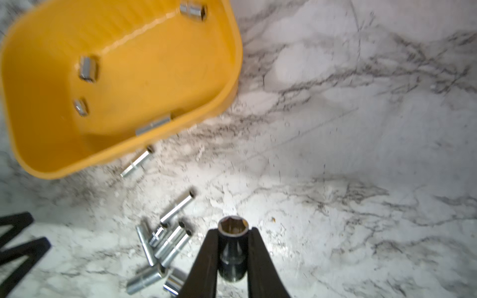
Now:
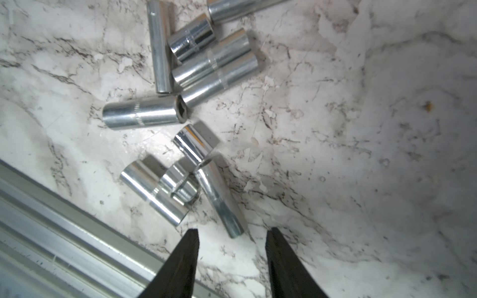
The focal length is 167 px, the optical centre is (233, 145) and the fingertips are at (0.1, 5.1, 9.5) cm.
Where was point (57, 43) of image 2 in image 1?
[97, 254]
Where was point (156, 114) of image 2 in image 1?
[151, 279]
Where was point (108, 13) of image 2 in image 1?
[119, 231]
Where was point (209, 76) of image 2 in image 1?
[170, 249]
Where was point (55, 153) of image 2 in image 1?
out of view
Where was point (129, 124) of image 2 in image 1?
[138, 289]
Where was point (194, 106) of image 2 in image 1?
[169, 264]
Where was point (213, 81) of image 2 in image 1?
[172, 250]
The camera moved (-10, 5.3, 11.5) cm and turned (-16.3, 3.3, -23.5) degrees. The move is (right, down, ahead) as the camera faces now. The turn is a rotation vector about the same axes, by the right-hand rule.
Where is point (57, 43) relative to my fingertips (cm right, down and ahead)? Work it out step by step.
Match in image 1: (97, 254)
Lens distortion: small, but non-square pixels can throw off triangulation
Depth by eye ≈ 11.6 cm
Right of the camera ≈ -12.3 cm
Down from the camera ≈ -6.6 cm
Offset = (right, down, depth) - fingertips = (-12.3, -6.6, 11.6) - (0.1, 5.1, 9.5) = (-12.4, -11.7, 2.1) cm
Between the fingers? no
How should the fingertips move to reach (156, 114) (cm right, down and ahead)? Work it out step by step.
Match in image 1: (151, 279)
Lens distortion: small, but non-square pixels can throw off triangulation
Depth by eye ≈ 9.8 cm
Right of the camera = (x - centre x) * depth / focal length = (156 - 233) * 9.8 / 167 = -4.5 cm
Down from the camera = (y - centre y) * depth / focal length = (114 - 145) * 9.8 / 167 = -1.8 cm
Offset = (right, down, depth) - fingertips = (-4.5, -1.8, 9.8) - (0.1, 5.1, 9.5) = (-4.6, -6.9, 0.3) cm
Between the fingers? no
